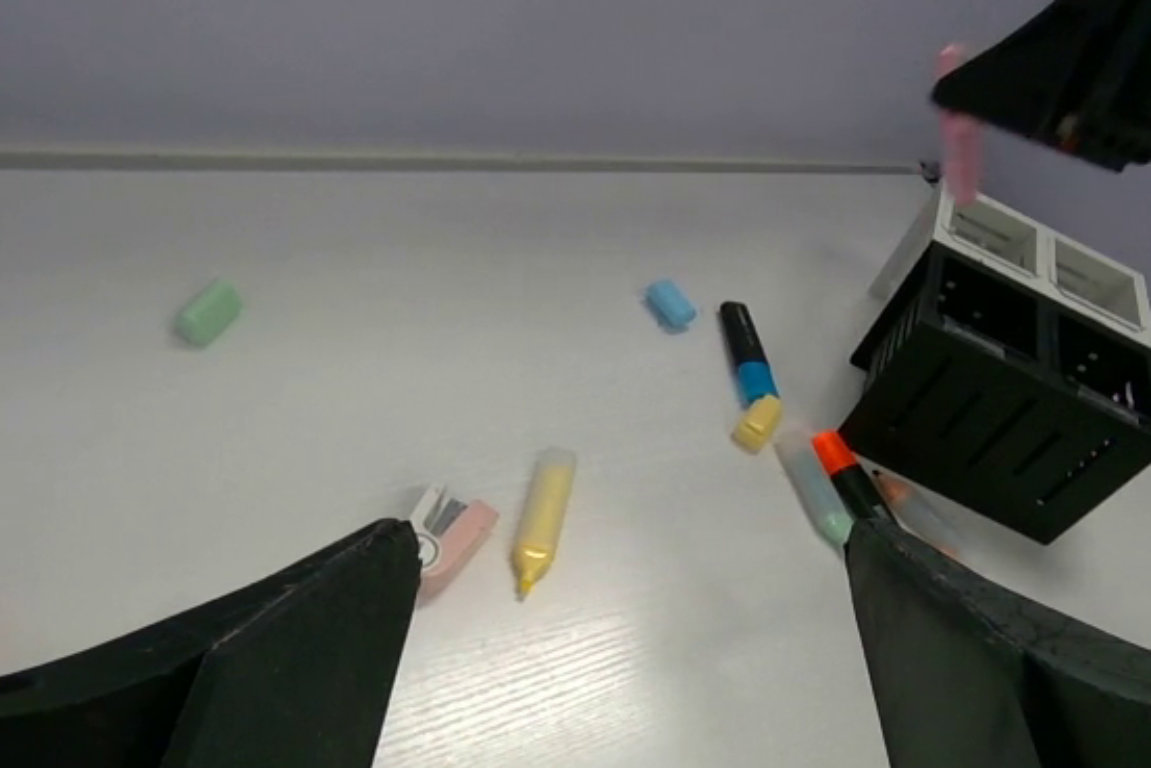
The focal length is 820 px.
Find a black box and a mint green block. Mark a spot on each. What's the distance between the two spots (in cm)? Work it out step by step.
Black box: at (1004, 400), depth ≈ 54.6 cm
Mint green block: at (219, 306), depth ≈ 49.8 cm
Gap in the image plane ≈ 50.6 cm
Depth gap = 54.6 - 49.8 = 4.8 cm
Straight-line distance = sqrt(gap in the image plane^2 + depth gap^2) = sqrt(50.6^2 + 4.8^2) = 50.8 cm
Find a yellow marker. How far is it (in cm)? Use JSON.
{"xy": [552, 485], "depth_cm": 49.9}
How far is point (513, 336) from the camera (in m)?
0.579
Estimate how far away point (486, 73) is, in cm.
66.8
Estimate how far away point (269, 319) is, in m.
0.520
